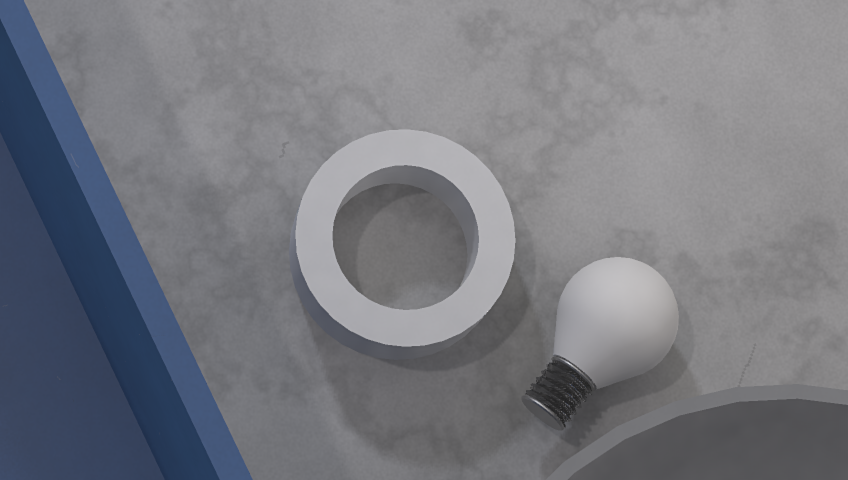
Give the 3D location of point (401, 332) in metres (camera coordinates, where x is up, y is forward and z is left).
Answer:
(-0.020, 0.623, 0.005)

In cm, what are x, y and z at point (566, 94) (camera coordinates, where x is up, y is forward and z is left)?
(3.3, 65.7, -3.2)

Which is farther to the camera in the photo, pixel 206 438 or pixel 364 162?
pixel 364 162

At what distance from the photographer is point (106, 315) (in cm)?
58.4

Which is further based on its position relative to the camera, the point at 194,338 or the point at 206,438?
the point at 194,338

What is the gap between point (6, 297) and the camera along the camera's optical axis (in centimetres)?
63.0

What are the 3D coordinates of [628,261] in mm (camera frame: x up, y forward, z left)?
(-5, 630, -45)

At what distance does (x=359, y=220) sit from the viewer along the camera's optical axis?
646mm

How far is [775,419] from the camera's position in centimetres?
59.9

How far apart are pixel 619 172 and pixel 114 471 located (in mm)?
132

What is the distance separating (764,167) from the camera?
0.66 metres

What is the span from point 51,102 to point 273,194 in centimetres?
13.0

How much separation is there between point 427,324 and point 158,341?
0.12 meters

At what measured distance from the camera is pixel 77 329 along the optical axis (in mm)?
631

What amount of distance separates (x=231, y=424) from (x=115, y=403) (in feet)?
0.09

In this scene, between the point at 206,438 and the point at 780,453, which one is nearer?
the point at 206,438

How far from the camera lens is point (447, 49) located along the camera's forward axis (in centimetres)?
65.6

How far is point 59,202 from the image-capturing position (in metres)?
0.57

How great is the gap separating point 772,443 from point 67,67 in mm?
177

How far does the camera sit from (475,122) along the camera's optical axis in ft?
2.14

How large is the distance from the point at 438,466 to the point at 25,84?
0.500 feet
